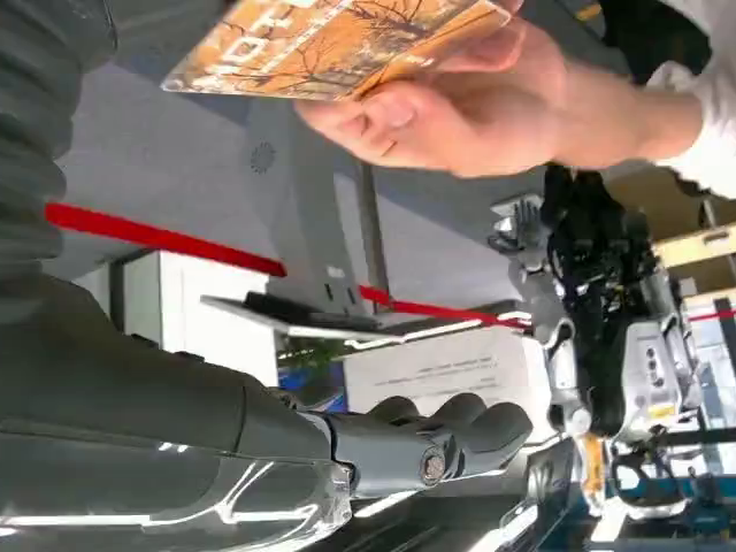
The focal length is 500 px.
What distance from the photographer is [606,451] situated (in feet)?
5.364

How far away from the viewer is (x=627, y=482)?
1619 mm

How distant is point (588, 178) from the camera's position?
196.5 centimetres

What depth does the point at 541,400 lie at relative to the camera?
702.2 centimetres
